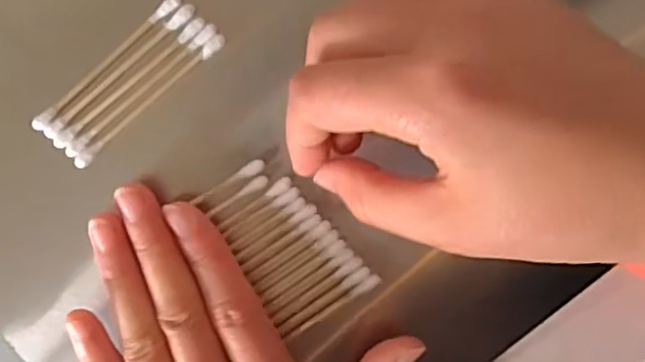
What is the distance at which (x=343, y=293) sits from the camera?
0.854ft

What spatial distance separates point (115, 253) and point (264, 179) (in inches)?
2.37

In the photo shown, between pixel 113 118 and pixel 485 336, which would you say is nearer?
pixel 113 118

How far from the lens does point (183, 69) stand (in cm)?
24.8

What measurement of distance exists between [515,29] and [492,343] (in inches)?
5.63

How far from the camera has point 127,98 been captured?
24.8cm

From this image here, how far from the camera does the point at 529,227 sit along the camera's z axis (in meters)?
0.186

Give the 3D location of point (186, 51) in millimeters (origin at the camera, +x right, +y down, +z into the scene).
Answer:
(-50, -48, 246)

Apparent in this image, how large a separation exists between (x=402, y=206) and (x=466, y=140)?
0.132ft

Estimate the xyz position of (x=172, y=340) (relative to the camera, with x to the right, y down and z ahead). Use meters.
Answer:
(-0.054, 0.057, 0.243)

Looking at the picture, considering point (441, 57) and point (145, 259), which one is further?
point (145, 259)

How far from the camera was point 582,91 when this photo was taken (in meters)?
0.175

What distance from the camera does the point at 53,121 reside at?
0.807 feet

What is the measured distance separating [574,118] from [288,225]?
0.117 meters

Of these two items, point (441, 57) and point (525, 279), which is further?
point (525, 279)

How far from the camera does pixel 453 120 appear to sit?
0.569ft

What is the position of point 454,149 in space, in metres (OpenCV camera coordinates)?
(0.034, -0.008, 0.178)

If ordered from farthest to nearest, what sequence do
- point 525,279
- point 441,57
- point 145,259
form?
point 525,279 → point 145,259 → point 441,57

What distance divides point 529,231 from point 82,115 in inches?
6.37

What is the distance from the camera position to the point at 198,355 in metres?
0.242

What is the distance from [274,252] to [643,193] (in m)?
0.131

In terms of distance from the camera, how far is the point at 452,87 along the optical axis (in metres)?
0.171

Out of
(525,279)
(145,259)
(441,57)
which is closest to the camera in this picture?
(441,57)
